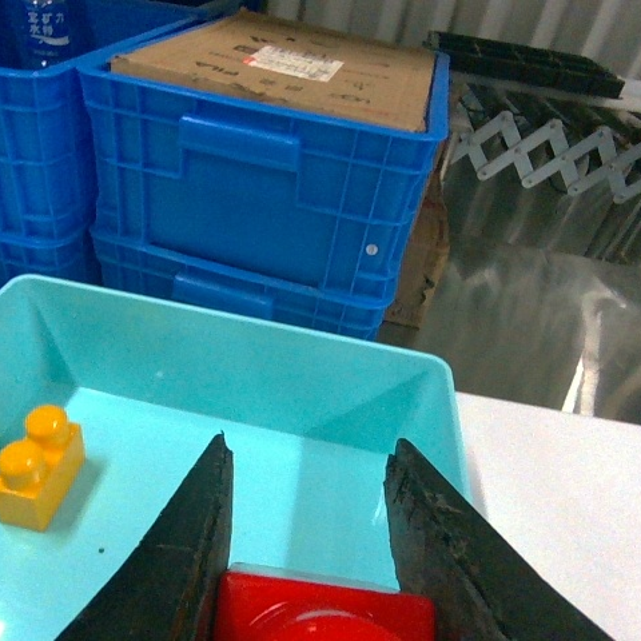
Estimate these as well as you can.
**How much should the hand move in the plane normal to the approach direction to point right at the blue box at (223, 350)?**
Left by 0.038m and down by 0.137m

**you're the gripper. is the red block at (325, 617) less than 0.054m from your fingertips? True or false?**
True

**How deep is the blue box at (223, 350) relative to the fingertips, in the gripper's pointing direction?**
0.255m

